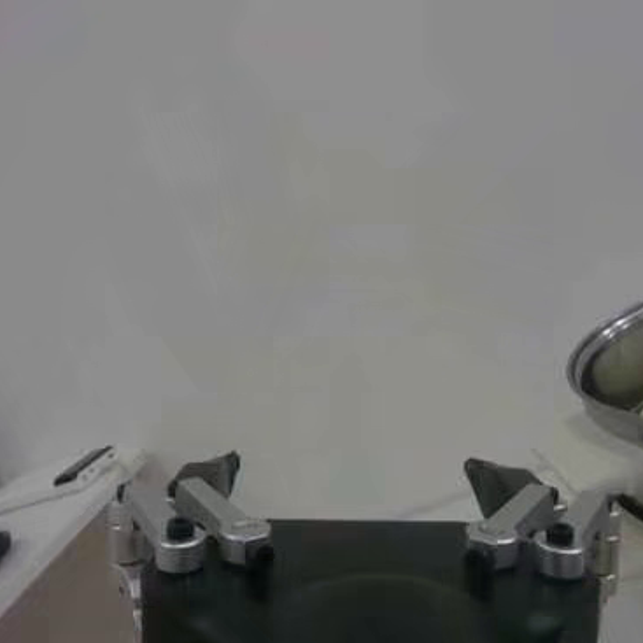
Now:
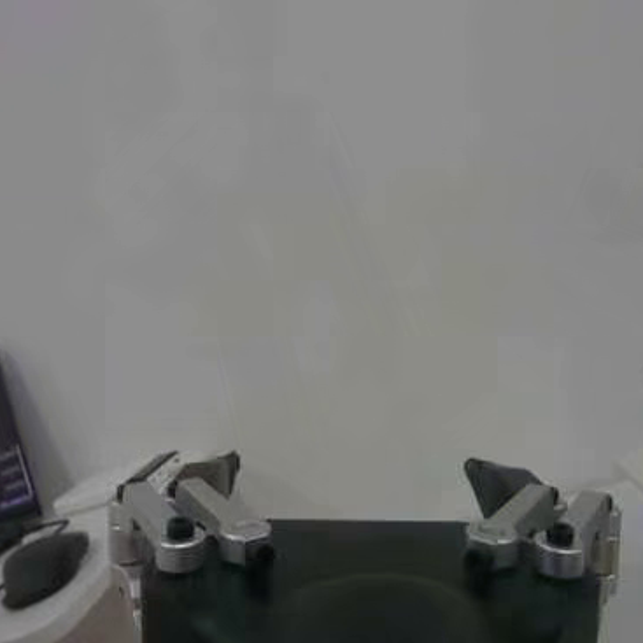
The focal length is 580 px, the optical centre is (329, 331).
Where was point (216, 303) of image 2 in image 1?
[150, 295]
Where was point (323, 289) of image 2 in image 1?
[259, 280]
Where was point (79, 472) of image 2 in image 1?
[9, 471]
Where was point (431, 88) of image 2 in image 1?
[367, 78]
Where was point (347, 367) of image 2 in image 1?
[285, 358]
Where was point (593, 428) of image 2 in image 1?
[525, 417]
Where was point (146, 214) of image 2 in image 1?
[76, 202]
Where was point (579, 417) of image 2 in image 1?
[512, 406]
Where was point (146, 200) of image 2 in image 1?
[76, 188]
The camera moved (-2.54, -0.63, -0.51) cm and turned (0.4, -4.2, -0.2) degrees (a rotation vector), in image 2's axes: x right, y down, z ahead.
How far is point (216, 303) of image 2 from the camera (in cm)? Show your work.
In image 1: (150, 295)
Lens distortion: small
With the camera's turn undone = (150, 295) rotated by (-0.4, 4.2, 0.2) degrees = (196, 299)
Disparity in x = 196 − 216 = -20 px
Pixels from centre = 196 − 329 = -133 px
Depth = (focal length × move right − pixels from centre × move ahead) ÷ disparity = (580 × (-2.54) − (-133) × (-0.51)) ÷ (-20) = (-1473.2 − 67.83) ÷ (-20) = -1541.03 ÷ (-20) = 77.1 cm
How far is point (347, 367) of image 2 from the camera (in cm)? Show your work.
In image 1: (285, 358)
Lens distortion: small
With the camera's turn undone = (285, 358) rotated by (-0.4, 4.2, 0.2) degrees = (327, 362)
Disparity in x = 327 − 347 = -20 px
Pixels from centre = 327 − 329 = -2 px
Depth = (focal length × move right − pixels from centre × move ahead) ÷ disparity = (580 × (-2.54) − (-2) × (-0.51)) ÷ (-20) = (-1473.2 − 1.02) ÷ (-20) = -1474.22 ÷ (-20) = 73.7 cm
